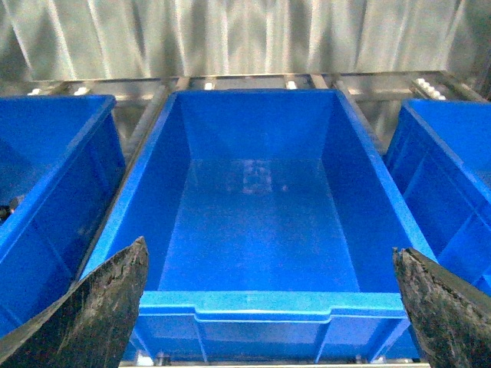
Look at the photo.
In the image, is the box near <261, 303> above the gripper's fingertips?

No.

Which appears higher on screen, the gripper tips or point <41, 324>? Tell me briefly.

The gripper tips are higher in the picture.

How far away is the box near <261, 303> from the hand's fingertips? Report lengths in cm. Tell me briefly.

The box near <261, 303> sits 19.6 cm from the gripper's fingertips.

